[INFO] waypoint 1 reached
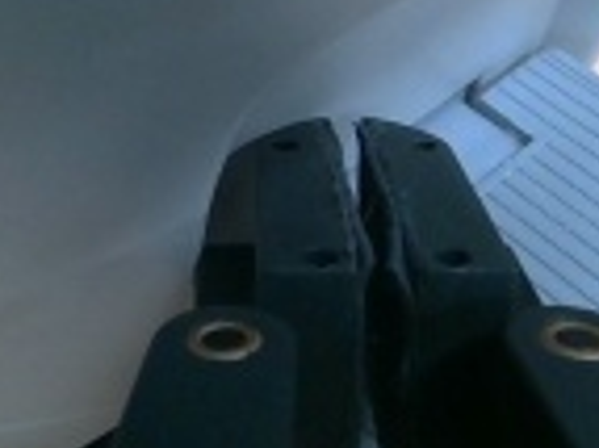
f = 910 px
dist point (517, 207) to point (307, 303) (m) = 0.05
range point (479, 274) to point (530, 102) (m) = 0.07
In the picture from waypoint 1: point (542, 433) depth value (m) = 0.07
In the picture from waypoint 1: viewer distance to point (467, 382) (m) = 0.08
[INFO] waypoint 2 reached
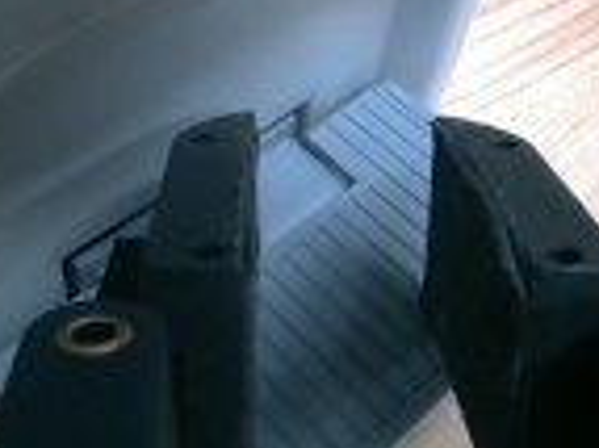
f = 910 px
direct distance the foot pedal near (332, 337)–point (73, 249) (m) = 0.03
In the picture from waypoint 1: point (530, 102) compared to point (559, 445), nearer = point (559, 445)
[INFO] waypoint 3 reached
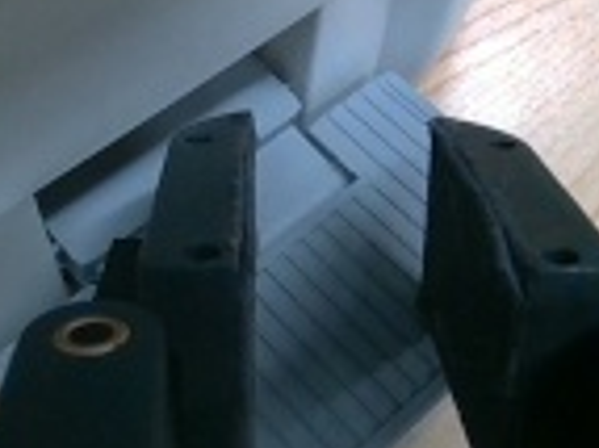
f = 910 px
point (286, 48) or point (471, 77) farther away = point (471, 77)
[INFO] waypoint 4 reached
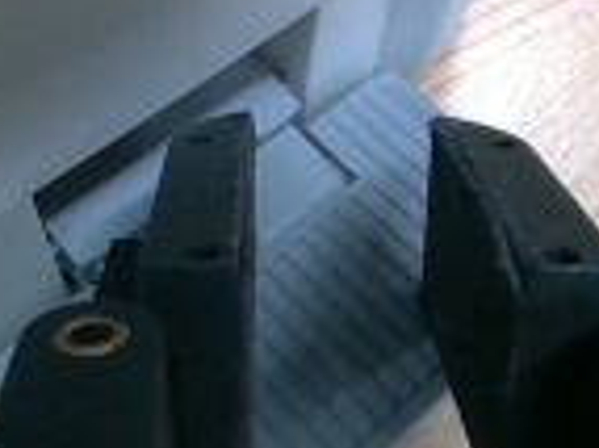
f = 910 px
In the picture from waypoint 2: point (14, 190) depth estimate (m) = 0.08
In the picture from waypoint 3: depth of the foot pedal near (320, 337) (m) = 0.10
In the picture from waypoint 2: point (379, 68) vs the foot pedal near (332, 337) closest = foot pedal near (332, 337)
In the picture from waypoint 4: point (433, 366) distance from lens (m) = 0.10
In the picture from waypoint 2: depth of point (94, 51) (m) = 0.07
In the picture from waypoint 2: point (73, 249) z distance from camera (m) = 0.09
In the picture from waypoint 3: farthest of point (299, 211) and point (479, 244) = point (299, 211)
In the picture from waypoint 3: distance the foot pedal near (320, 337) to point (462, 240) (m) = 0.02
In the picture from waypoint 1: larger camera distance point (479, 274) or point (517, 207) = point (517, 207)
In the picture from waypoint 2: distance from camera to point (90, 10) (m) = 0.06
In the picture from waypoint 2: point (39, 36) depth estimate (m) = 0.06
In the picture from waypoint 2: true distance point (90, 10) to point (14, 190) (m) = 0.02
